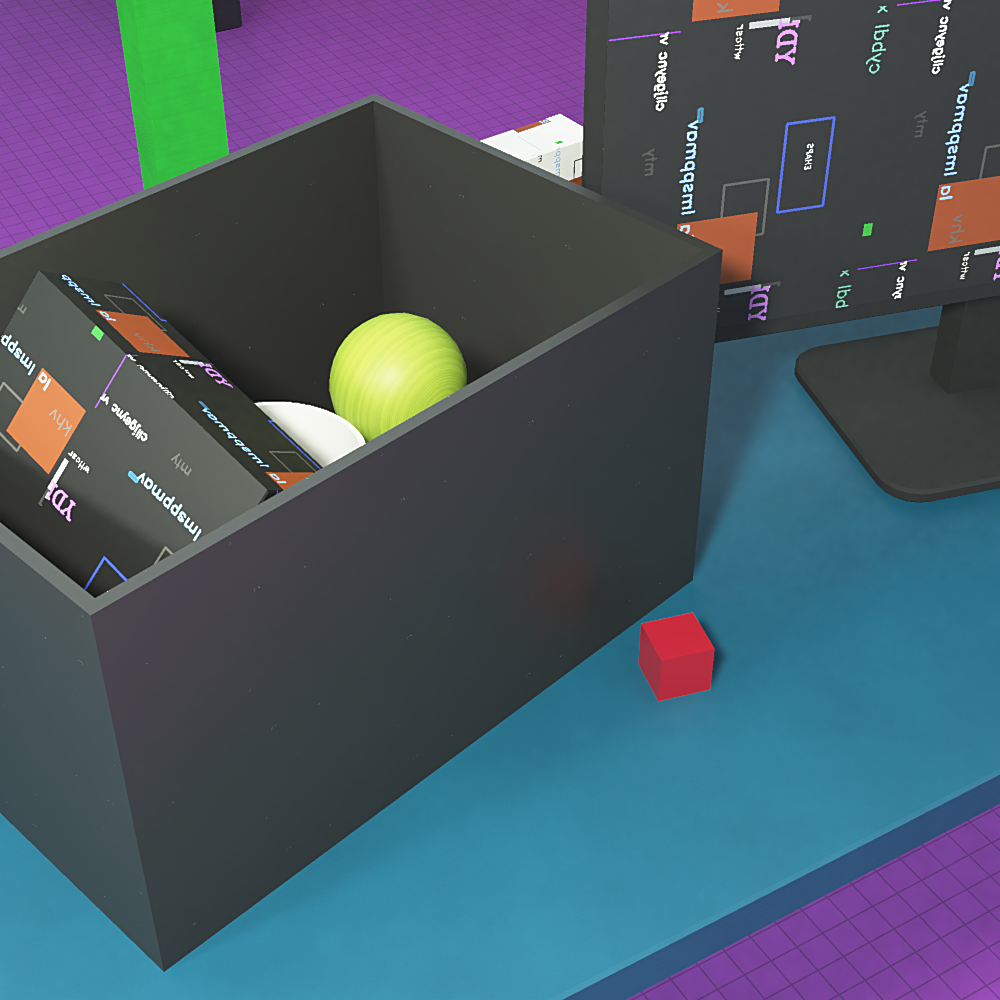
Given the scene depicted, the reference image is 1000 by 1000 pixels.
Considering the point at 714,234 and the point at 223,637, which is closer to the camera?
the point at 223,637

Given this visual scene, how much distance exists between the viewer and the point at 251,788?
75.9cm

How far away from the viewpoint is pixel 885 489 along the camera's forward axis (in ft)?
3.43

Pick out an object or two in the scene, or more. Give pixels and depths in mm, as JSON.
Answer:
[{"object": "box", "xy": [123, 434], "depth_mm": 733}]

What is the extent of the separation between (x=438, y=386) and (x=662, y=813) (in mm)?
241

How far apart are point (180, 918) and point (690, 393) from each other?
0.37m

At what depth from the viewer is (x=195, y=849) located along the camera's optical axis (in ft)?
2.46

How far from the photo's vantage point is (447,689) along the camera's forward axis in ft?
2.76

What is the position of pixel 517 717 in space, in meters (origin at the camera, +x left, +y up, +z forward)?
(-0.009, -0.116, 0.898)

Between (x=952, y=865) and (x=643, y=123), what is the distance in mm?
1291

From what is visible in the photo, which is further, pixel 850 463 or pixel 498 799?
pixel 850 463

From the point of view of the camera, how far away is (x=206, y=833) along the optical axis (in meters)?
0.75

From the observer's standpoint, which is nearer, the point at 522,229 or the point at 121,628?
the point at 121,628

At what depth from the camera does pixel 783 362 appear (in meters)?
1.16

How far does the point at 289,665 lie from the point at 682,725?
0.25 metres

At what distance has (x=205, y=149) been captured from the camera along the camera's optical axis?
220.0 centimetres

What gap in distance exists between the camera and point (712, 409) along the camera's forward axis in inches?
44.06

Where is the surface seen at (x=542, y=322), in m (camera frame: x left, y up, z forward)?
(-0.024, 0.101, 0.965)
